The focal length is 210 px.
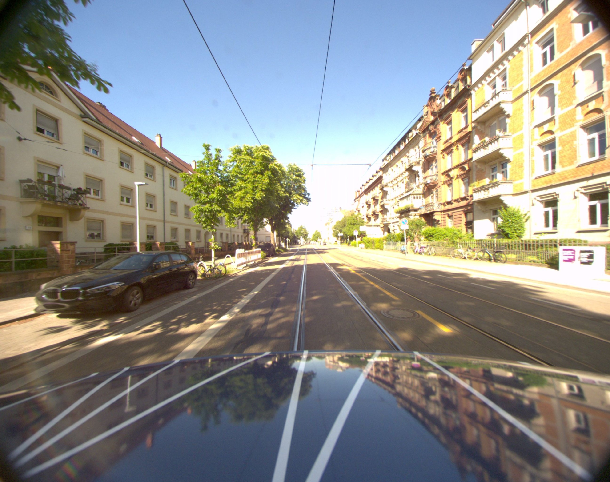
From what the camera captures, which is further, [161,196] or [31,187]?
[161,196]

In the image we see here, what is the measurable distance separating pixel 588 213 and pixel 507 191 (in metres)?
4.88

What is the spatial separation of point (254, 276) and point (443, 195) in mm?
26047

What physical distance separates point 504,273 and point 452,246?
9.46 m

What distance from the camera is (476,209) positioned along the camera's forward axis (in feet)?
69.3

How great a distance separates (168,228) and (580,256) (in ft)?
97.5

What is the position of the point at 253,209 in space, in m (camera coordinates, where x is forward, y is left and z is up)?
(21.47, 5.24, 3.39)

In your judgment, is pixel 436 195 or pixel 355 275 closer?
pixel 355 275

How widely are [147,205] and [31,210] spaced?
949 cm

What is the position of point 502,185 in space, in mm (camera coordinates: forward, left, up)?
(17426, -15959, 4719)

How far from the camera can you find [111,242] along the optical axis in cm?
1651

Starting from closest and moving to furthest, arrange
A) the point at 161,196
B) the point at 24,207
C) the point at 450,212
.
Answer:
the point at 24,207 < the point at 161,196 < the point at 450,212

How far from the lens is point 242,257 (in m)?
15.1

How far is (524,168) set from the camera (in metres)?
16.4

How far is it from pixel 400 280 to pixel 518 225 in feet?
48.3

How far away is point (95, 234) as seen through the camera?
611 inches

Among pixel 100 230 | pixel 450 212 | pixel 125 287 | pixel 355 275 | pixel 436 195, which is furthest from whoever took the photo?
pixel 436 195

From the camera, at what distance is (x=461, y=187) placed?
23397mm

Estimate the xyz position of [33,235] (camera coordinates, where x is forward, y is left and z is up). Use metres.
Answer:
(11.81, 15.05, 0.44)

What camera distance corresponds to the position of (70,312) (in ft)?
14.2

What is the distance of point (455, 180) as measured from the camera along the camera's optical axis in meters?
24.3

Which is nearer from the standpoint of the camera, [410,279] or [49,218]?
[410,279]

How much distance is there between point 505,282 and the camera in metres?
7.91
